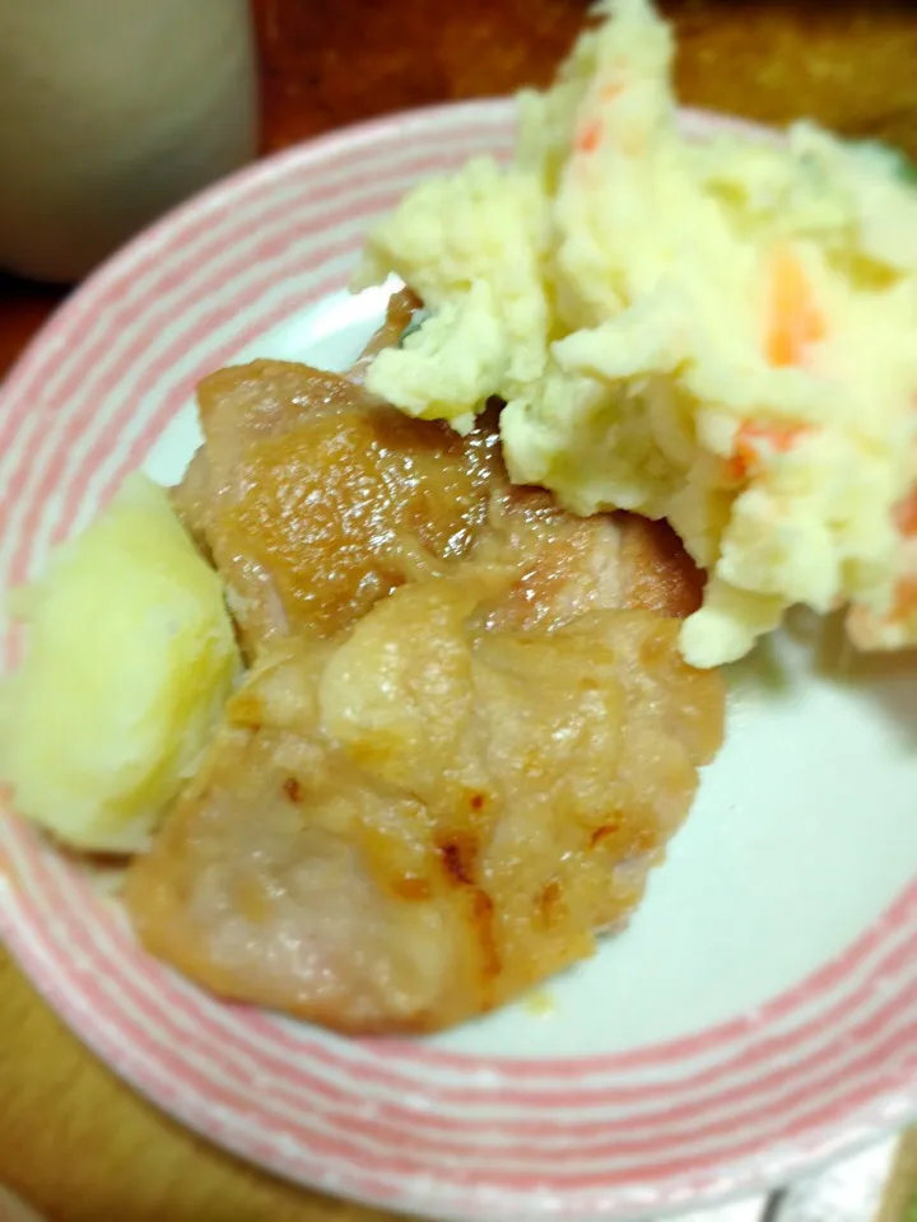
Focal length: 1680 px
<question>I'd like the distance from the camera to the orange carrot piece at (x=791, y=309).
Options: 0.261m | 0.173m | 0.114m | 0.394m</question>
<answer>0.261m</answer>
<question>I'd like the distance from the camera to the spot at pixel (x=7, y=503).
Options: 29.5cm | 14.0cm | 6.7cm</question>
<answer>29.5cm</answer>
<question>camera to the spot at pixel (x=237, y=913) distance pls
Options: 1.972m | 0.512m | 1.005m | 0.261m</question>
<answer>0.261m</answer>
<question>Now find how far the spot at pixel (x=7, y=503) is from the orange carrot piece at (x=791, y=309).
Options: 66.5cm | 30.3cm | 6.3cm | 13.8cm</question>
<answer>13.8cm</answer>
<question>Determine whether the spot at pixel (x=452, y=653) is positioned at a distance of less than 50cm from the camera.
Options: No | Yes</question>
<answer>Yes</answer>
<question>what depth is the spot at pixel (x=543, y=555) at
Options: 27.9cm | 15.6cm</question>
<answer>27.9cm</answer>
